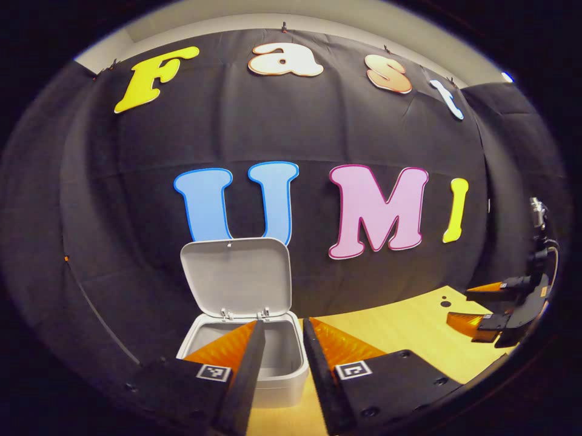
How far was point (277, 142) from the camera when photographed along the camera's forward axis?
473mm

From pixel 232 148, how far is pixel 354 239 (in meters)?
0.451

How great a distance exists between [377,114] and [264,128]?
1.179 ft

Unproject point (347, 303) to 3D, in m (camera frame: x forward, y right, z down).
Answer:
(0.660, 0.220, 0.369)

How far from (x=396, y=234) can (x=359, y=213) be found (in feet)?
0.546

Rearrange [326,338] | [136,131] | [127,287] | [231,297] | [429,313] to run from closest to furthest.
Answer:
1. [326,338]
2. [231,297]
3. [136,131]
4. [127,287]
5. [429,313]

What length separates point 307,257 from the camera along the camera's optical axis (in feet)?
1.836

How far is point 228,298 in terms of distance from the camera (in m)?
0.325

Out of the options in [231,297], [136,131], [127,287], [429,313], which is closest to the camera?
[231,297]

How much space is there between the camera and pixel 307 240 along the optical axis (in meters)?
0.544

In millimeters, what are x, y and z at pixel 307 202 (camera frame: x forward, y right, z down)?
(516, 45, -47)

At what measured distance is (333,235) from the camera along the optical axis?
0.547 metres

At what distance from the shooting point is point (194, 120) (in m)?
0.428

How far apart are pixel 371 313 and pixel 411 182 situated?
0.595m

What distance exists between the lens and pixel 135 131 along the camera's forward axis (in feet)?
1.307

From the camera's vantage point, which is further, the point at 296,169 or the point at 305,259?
the point at 305,259

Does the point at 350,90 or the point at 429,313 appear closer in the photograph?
the point at 350,90

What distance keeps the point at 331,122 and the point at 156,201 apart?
21.96 inches

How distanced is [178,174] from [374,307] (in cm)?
90.6

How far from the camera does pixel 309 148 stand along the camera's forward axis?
0.486 meters

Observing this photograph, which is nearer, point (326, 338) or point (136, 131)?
point (326, 338)

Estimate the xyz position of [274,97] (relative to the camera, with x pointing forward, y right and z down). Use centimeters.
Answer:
(44.6, -4.2, -38.4)

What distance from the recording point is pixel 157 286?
50.7cm
